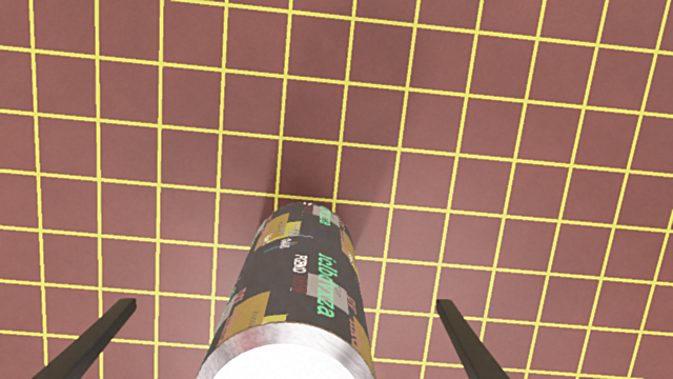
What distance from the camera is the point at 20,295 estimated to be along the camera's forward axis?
0.266 m

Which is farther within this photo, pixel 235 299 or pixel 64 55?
pixel 64 55

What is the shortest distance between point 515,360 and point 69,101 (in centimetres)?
28.2

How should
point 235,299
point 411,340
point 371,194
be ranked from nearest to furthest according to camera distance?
point 235,299 < point 371,194 < point 411,340

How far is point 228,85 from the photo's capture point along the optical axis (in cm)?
24.2

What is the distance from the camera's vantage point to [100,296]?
0.267 metres

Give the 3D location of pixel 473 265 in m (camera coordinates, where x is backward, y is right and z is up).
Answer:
(-0.268, 0.076, -0.042)

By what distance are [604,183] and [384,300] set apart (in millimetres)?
134

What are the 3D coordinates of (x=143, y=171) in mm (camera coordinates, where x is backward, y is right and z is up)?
(-251, -100, 10)

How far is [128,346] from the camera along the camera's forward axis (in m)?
0.275

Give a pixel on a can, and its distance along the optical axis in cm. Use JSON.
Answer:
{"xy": [294, 304], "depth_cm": 14.1}

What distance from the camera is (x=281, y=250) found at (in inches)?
7.34

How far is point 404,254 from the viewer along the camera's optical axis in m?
0.266

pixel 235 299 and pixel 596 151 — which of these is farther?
pixel 596 151

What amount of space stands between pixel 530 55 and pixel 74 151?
0.237m

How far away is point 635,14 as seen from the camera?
240 mm

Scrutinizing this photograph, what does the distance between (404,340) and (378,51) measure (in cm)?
16.1

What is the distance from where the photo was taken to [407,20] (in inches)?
9.35
